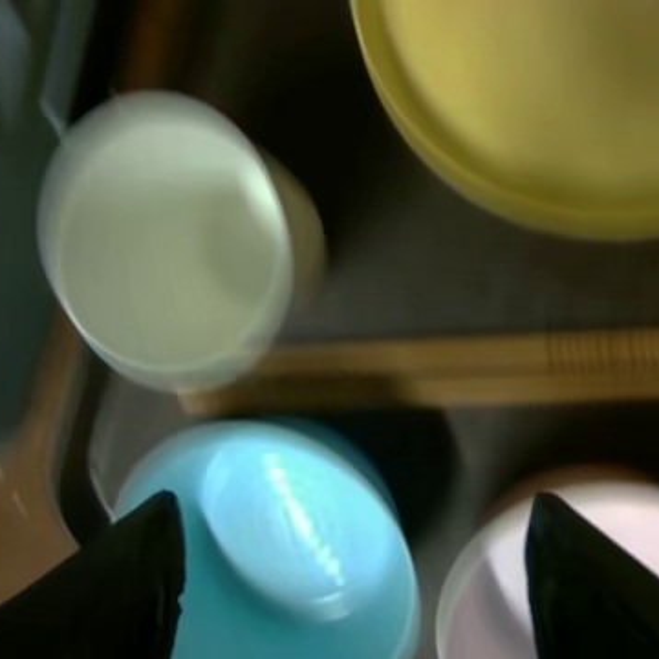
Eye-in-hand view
Operator: how far to the light-blue bowl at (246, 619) from the fingertips
[centimetres]
Robot: About 20.4 cm.
